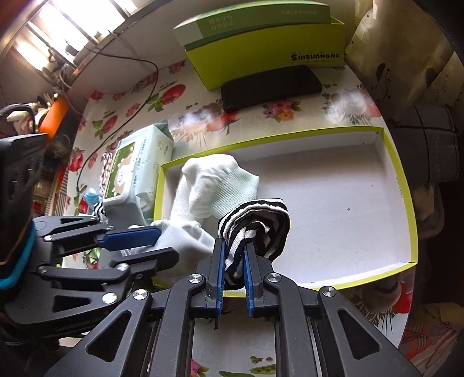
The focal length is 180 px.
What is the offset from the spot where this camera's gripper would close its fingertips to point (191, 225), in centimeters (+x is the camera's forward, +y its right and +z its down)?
(2.5, -3.7, -1.1)

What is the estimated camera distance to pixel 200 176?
0.560ft

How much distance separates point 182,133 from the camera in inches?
10.92

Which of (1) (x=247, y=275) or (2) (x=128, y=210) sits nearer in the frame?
(1) (x=247, y=275)

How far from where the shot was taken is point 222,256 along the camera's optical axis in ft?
0.331

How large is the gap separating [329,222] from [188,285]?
0.148 meters

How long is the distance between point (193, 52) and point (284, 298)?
32.5cm

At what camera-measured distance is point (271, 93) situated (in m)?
0.234

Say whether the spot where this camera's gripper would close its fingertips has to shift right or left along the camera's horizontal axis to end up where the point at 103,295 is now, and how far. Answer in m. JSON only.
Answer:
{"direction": "left", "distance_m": 0.072}

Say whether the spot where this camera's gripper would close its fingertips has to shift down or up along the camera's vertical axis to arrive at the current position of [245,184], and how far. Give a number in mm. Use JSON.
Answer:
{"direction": "up", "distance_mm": 49}

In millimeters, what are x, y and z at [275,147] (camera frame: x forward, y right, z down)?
(192, 50, -55)

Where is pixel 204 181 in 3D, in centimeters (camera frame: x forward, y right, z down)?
(16.7, -2.6, -1.5)

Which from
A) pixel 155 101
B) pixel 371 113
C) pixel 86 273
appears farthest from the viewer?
pixel 155 101

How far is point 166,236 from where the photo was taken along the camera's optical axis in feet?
0.488

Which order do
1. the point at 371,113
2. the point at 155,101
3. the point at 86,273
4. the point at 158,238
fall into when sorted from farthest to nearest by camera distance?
the point at 155,101 > the point at 371,113 > the point at 158,238 > the point at 86,273

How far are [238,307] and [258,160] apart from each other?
0.172m

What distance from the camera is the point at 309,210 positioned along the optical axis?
0.172m

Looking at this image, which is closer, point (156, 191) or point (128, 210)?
point (128, 210)

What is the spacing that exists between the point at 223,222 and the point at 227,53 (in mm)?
269

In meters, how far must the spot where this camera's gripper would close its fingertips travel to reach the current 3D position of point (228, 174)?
0.072

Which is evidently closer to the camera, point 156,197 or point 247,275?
point 247,275

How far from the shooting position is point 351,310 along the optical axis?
50 millimetres

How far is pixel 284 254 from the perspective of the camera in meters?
0.167

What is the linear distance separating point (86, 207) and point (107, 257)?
10.00 inches

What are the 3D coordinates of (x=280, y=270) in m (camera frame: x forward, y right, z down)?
(0.164, 0.049, 0.074)

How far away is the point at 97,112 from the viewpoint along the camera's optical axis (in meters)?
0.424
